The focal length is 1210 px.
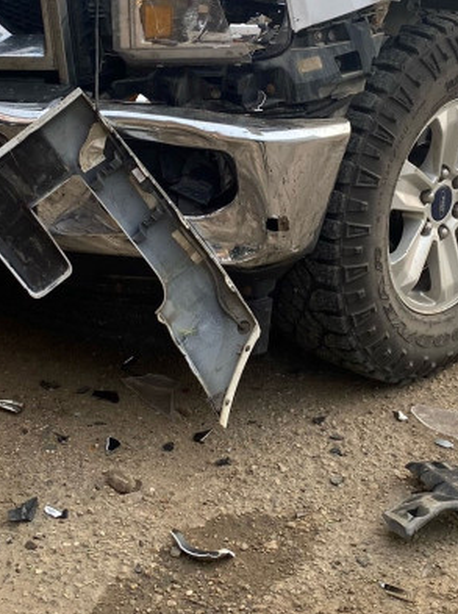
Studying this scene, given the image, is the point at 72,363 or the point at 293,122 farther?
the point at 72,363

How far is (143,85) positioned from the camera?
257 centimetres

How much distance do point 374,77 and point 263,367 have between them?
88 cm

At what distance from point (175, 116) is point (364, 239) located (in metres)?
0.57

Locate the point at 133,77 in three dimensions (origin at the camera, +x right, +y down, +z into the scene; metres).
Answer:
(-0.21, -0.50, 2.58)

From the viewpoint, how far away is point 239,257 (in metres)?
2.56

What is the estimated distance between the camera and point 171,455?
281 cm

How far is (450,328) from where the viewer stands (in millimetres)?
3161

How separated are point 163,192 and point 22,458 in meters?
0.74

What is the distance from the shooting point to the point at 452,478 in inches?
105

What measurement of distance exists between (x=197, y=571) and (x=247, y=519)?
21 cm

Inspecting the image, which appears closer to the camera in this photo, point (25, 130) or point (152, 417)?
point (25, 130)

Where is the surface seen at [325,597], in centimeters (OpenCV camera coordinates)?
(18, 54, 234)

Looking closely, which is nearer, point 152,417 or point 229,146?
point 229,146

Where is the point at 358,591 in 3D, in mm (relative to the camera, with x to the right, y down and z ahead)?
(246, 537, 2360)

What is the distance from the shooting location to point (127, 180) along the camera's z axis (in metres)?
2.41

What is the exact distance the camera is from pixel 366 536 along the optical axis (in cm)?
253

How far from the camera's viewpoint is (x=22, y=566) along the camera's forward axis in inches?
93.8

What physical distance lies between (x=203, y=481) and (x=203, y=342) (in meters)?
0.40

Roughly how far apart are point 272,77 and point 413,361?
0.92 meters

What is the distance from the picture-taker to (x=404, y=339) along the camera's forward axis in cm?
300
